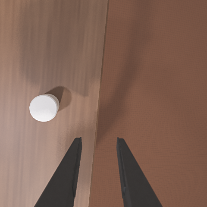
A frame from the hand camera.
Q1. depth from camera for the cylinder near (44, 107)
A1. about 10.9cm

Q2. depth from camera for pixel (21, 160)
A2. about 13.4cm

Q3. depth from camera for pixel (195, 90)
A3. about 127.2cm

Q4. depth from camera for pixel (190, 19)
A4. about 119.9cm

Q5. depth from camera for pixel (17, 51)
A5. about 12.4cm

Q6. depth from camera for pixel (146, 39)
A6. about 113.3cm

